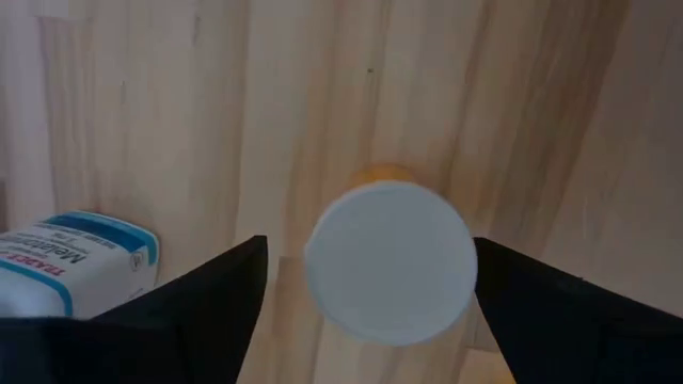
Input: For my lab report, what is the width of the upright orange bottle? (in metres)
Output: Around 0.044 m.
Input: I'm trying to figure out if the blue label or the upright orange bottle is closer to the camera. Which?
Output: The upright orange bottle.
Input: How much distance lies between the blue label at (75,261) and the upright orange bottle at (392,259), point to point? (in metres)
Output: Around 0.120 m.
